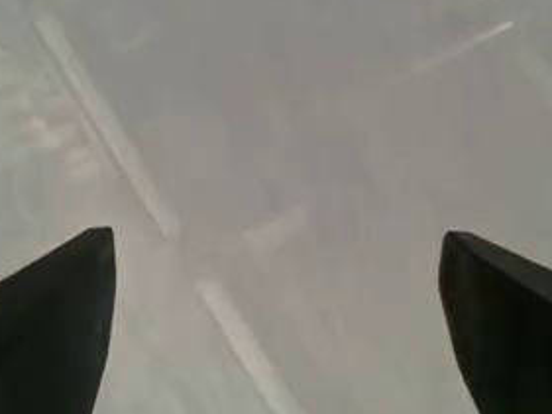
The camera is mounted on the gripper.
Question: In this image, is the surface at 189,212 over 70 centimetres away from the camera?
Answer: no

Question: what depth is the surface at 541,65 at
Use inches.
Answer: 14.6

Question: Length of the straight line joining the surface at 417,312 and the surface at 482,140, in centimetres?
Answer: 10.6

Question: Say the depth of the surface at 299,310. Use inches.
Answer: 10.5

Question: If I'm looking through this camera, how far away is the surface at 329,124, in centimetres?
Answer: 31.8

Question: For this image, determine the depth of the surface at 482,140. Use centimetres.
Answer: 33.4

